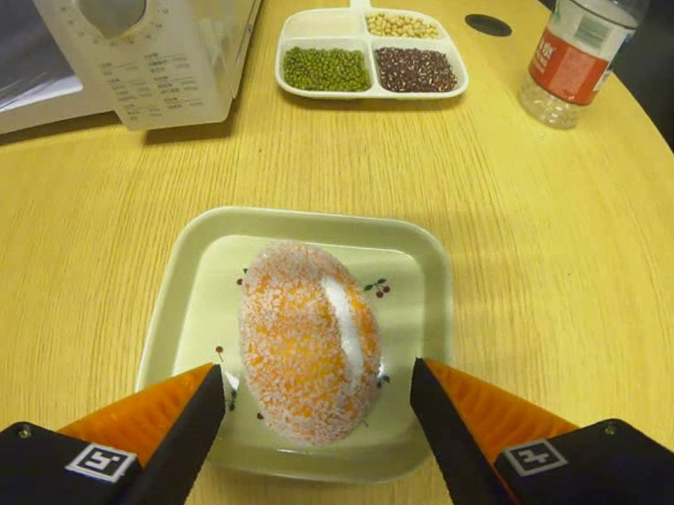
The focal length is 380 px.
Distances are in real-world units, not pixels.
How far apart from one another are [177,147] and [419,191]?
0.169 m

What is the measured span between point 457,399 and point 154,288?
0.165 meters

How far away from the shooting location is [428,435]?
123mm

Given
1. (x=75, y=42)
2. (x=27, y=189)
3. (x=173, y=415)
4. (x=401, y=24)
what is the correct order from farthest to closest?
(x=401, y=24)
(x=27, y=189)
(x=75, y=42)
(x=173, y=415)

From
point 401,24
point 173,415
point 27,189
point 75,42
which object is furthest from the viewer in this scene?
point 401,24

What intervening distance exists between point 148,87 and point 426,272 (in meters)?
0.205

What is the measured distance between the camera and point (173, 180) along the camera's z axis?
21.9cm

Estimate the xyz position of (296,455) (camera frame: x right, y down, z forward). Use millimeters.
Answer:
(-18, 113, 152)

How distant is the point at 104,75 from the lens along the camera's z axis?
0.163 metres

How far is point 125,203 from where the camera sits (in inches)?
8.28

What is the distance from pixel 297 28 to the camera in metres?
0.268

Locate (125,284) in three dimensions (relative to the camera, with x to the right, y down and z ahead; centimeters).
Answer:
(-12.2, 2.4, 18.8)

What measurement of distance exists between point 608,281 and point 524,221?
0.077 metres

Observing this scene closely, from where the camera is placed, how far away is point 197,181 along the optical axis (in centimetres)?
21.8

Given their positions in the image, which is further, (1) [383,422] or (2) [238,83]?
(2) [238,83]

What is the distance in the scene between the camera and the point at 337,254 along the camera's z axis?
0.200 metres

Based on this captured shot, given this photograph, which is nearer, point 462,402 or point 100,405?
point 462,402

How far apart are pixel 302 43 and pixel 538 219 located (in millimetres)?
240

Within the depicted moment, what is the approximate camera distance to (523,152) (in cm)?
22.7

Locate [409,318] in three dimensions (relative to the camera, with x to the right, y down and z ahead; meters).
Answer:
(0.037, 0.039, 0.184)

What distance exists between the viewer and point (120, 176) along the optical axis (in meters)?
0.220

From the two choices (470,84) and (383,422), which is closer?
(383,422)

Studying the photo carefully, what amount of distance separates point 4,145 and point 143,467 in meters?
0.367
